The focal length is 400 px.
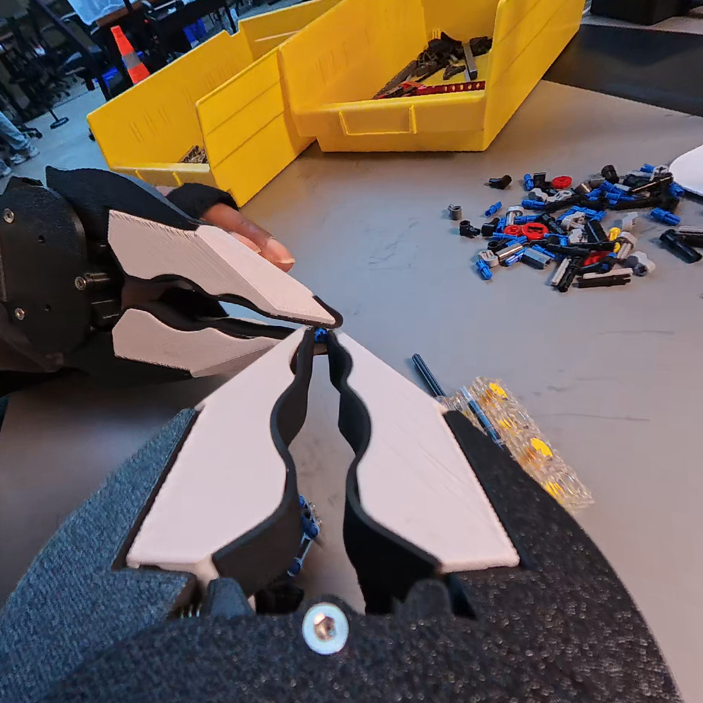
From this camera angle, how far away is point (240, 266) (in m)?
0.153

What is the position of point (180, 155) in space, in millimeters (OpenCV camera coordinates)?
(-238, -266, 546)

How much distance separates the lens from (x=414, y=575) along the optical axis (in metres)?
0.065

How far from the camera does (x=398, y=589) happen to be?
0.070m

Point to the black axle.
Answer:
(426, 373)

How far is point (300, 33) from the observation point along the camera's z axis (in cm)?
41.2

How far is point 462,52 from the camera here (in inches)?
20.70

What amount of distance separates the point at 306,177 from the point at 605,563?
44.2 cm

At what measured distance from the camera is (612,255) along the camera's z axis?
24.3 cm

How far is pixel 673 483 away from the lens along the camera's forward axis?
16.4 centimetres

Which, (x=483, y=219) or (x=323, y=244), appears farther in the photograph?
(x=323, y=244)

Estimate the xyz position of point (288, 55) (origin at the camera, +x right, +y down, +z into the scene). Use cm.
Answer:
(-6.5, -28.7, 40.3)

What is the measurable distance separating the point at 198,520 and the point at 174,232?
12.3cm

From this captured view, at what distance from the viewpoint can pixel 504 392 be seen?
0.609 ft

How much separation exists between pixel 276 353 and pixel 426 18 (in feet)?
2.077

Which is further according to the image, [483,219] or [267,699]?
[483,219]

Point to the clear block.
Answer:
(518,444)

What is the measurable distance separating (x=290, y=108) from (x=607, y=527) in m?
0.447
